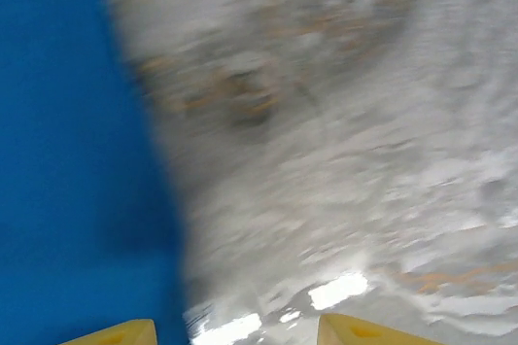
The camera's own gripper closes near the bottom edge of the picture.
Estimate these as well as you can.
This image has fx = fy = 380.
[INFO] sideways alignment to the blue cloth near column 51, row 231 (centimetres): left by 6.6
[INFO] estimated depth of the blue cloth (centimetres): 13.6
